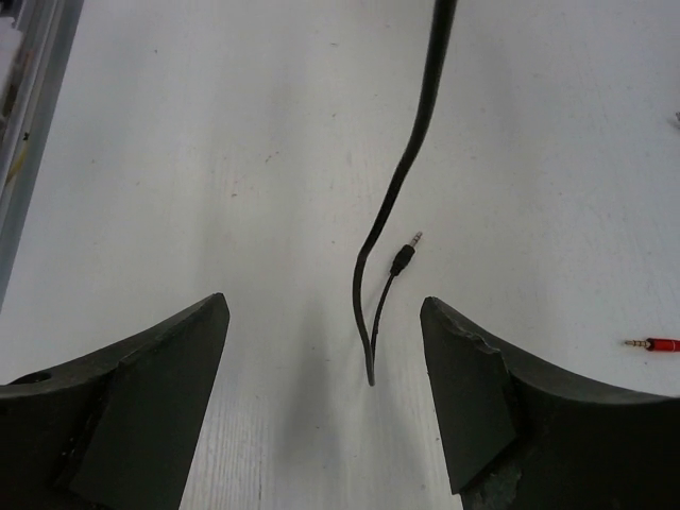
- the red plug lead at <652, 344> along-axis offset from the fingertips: 2.6 centimeters.
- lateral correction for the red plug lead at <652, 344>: Right.
